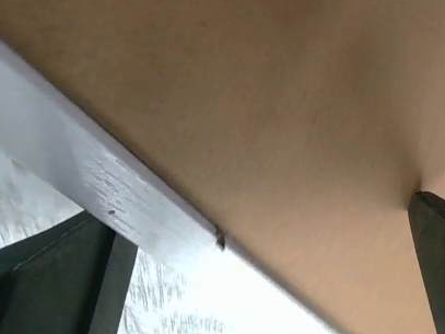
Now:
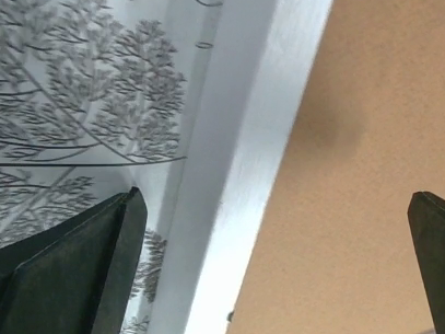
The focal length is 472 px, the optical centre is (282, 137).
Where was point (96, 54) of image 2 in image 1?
out of view
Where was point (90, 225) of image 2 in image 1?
on the gripper
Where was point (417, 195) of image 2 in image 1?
on the gripper
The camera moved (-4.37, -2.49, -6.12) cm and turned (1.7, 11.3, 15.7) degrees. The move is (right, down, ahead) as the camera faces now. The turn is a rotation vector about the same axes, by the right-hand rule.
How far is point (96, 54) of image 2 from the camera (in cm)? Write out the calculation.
Match in image 1: out of view, so can't triangulate
Estimated depth ~ 12.3 cm
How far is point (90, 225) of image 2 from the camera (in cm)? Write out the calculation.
Match in image 1: it moves with the camera, so can't triangulate
Estimated depth ~ 10.9 cm
